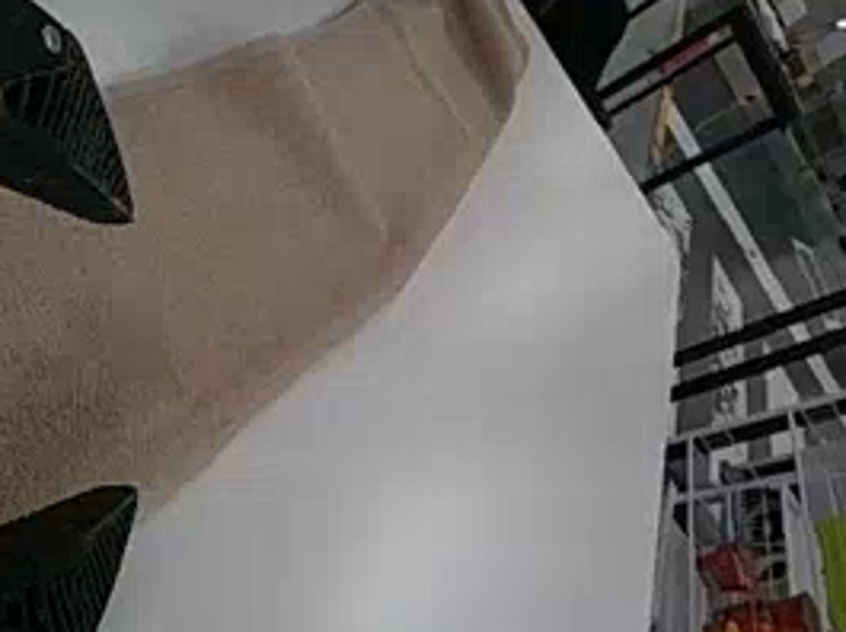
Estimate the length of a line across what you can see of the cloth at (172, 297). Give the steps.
Real size: about 18.5 cm
Endpoints: (110, 97), (219, 448)
Size in pixels = sqrt((219 - 110)^2 + (448 - 97)^2) = 368 px
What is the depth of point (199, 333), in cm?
32.7
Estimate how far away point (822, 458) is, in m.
1.939
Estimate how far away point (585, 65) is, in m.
2.070
